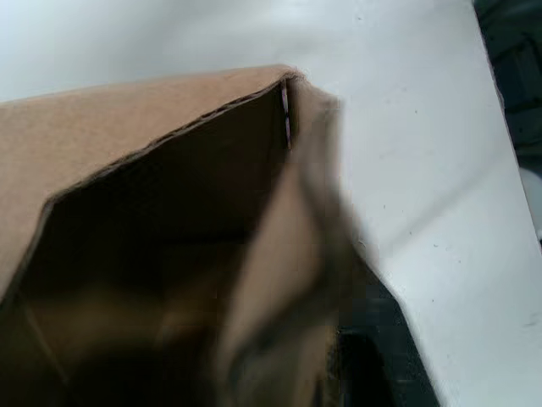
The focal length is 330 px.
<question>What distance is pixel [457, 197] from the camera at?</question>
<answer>18.3 centimetres</answer>
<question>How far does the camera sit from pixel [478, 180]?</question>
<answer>18.4 centimetres</answer>
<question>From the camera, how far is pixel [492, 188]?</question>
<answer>18.5 centimetres</answer>
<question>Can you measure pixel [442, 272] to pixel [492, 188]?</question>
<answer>5.5 centimetres</answer>
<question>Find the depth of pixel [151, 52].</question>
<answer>16.7 centimetres</answer>
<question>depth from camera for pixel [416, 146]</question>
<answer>18.1 centimetres</answer>
